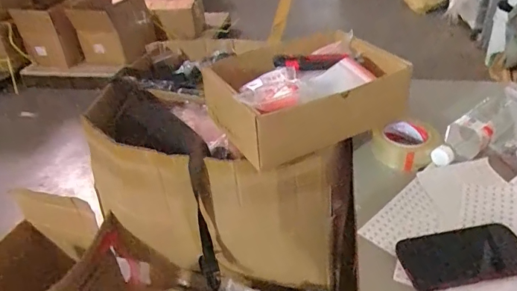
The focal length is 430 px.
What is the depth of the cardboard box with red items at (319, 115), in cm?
75.9
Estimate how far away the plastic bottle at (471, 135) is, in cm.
77.4
